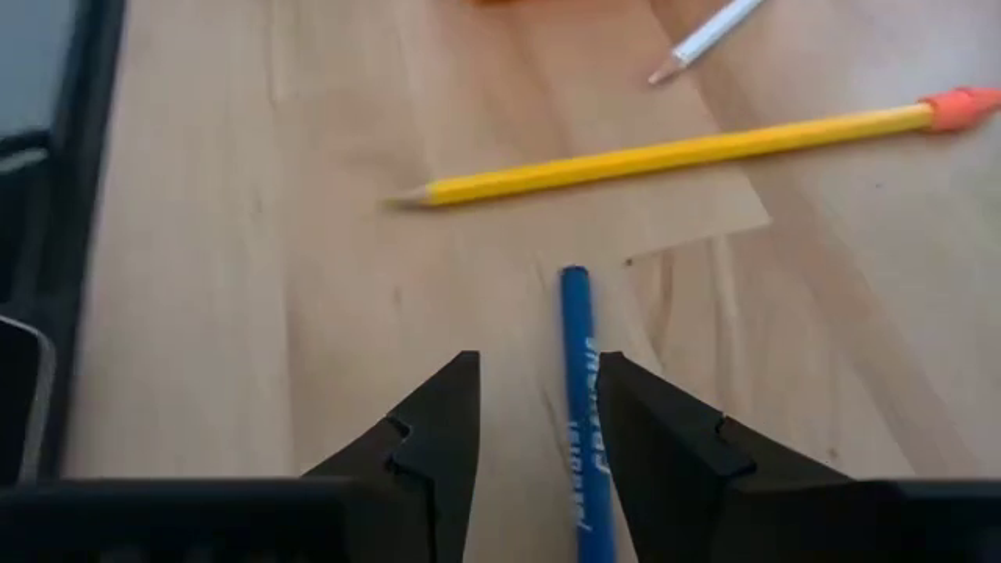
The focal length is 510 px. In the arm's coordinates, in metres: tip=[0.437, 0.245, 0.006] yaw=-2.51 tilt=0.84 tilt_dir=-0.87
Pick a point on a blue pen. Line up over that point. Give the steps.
Blue pen: pixel (582, 390)
Going straight down, the gripper lands at: (548, 391)
Error right in the picture ≈ 0.009 m
Error up in the picture ≈ 0.000 m
Picture right, in the arm's axes = (cos(yaw), sin(yaw)) = (cos(-2.51), sin(-2.51)) = (-0.807, -0.590)
Picture up, in the arm's axes = (-sin(yaw), cos(yaw)) = (0.590, -0.807)
Move = error right · picture right + error up · picture up = 0.009 · (-0.807, -0.590) + 0.000 · (0.590, -0.807) = (-0.007, -0.005) m
Target = tip + move = (0.437, 0.245) + (-0.007, -0.005) = (0.430, 0.240) m
Length of the move = √((-0.007)² + (-0.005)²) = 0.009 m
Lined up already (within 0.02 m)? 0.009 < 0.02, so yes
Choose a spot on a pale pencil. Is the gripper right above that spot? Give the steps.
Pale pencil: pixel (706, 36)
Going straight down, the gripper lands at: (548, 391)
Error right in the picture ≈ 0.059 m
Error up in the picture ≈ 0.118 m
Picture right, in the arm's axes = (cos(yaw), sin(yaw)) = (cos(-2.51), sin(-2.51)) = (-0.807, -0.590)
Picture up, in the arm's axes = (-sin(yaw), cos(yaw)) = (0.590, -0.807)
Move = error right · picture right + error up · picture up = 0.059 · (-0.807, -0.590) + 0.118 · (0.590, -0.807) = (0.022, -0.130) m
Target = tip + move = (0.437, 0.245) + (0.022, -0.130) = (0.459, 0.115) m
Length of the move = √(0.022² + (-0.130)²) = 0.132 m
Lined up (within 0.02 m)? 0.132 ≥ 0.02, so no
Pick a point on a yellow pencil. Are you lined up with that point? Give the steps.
Yellow pencil: pixel (673, 152)
Going straight down, the gripper lands at: (548, 391)
Error right in the picture ≈ 0.040 m
Error up in the picture ≈ 0.068 m
Picture right, in the arm's axes = (cos(yaw), sin(yaw)) = (cos(-2.51), sin(-2.51)) = (-0.807, -0.590)
Picture up, in the arm's axes = (-sin(yaw), cos(yaw)) = (0.590, -0.807)
Move = error right · picture right + error up · picture up = 0.040 · (-0.807, -0.590) + 0.068 · (0.590, -0.807) = (0.008, -0.078) m
Target = tip + move = (0.437, 0.245) + (0.008, -0.078) = (0.445, 0.167) m
Length of the move = √(0.008² + (-0.078)²) = 0.078 m
Lined up (within 0.02 m)? 0.078 ≥ 0.02, so no
